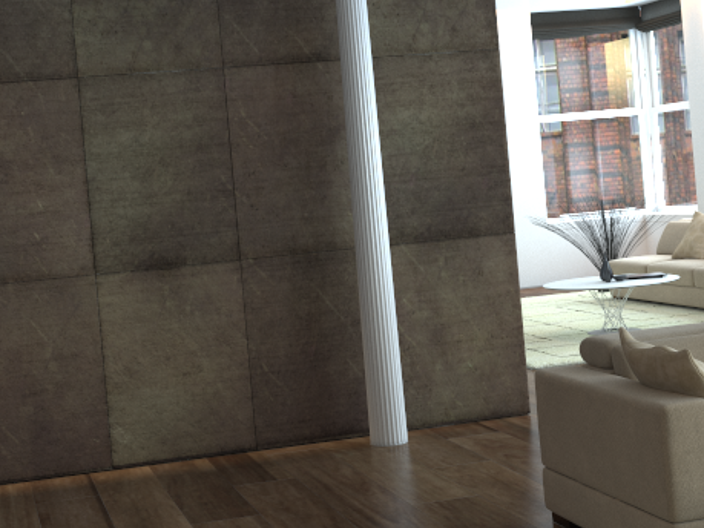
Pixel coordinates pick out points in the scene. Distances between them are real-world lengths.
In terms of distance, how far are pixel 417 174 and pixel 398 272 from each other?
538 millimetres

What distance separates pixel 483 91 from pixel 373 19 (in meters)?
0.73

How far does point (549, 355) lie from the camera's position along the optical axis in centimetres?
960

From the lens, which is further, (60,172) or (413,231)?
(413,231)

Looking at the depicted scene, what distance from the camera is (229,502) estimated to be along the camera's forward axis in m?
6.04

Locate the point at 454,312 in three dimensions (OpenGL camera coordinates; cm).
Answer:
(55, -26, -741)

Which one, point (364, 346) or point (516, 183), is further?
point (516, 183)

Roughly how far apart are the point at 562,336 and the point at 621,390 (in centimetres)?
585

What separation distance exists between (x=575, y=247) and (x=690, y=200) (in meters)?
1.32

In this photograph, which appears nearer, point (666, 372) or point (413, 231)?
point (666, 372)

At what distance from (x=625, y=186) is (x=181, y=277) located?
943 centimetres

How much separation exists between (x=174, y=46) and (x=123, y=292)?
1.29m

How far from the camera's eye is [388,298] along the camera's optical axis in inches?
275

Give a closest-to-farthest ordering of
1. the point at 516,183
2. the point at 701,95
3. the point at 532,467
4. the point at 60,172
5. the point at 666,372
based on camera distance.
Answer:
the point at 666,372 → the point at 532,467 → the point at 60,172 → the point at 701,95 → the point at 516,183

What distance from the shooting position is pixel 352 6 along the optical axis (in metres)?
6.88

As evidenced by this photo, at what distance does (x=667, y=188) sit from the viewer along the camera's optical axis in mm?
15331

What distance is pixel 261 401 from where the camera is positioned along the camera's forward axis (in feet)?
23.4

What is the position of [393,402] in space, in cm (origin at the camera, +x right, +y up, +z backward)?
(21, -71, -700)

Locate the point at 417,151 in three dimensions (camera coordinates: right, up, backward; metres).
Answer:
(0.35, 0.61, -7.32)

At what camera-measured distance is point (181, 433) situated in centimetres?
702

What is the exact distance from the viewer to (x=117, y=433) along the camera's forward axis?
6926 mm

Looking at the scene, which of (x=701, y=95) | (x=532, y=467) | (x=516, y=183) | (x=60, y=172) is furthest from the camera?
(x=516, y=183)

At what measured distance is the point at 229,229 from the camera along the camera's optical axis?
7047 millimetres
